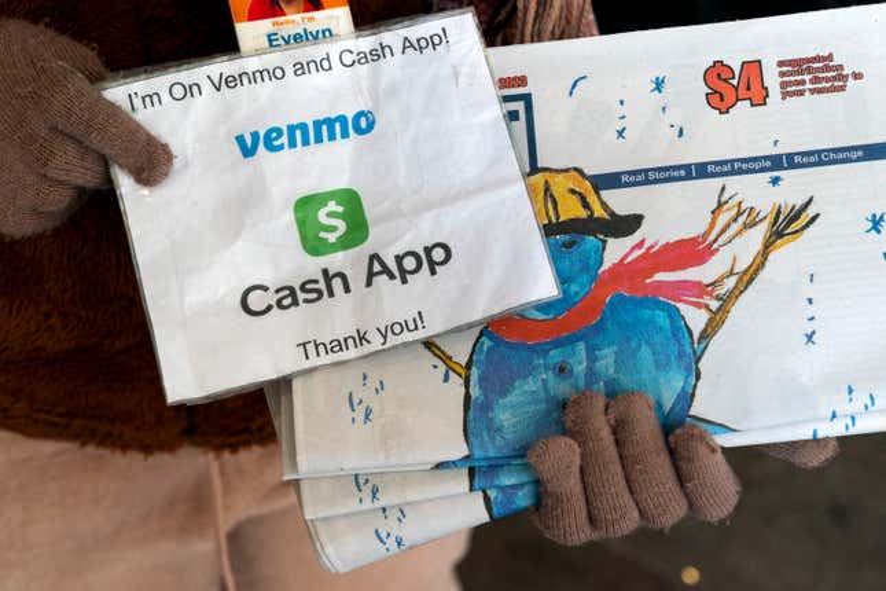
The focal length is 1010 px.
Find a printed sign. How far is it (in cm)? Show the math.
Location: (328, 206)
Endpoints: (139, 268), (510, 145)
Size in the image = √((510 - 139)² + (268 - 145)²) = 391 px
Actual size ≈ 17.8 cm
Depth = focal length · actual size / size in the image = 1010 · 17.8 / 391 = 46.0 cm
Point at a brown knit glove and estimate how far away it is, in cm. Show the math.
Location: (636, 470)
Endpoints: (540, 476), (834, 454)
Size in the image = √((834 - 540)² + (476 - 454)²) = 295 px
Actual size ≈ 13.8 cm
Depth = focal length · actual size / size in the image = 1010 · 13.8 / 295 = 47.2 cm
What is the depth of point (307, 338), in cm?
46.1
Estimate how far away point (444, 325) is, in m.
0.465
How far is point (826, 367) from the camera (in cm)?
49.1
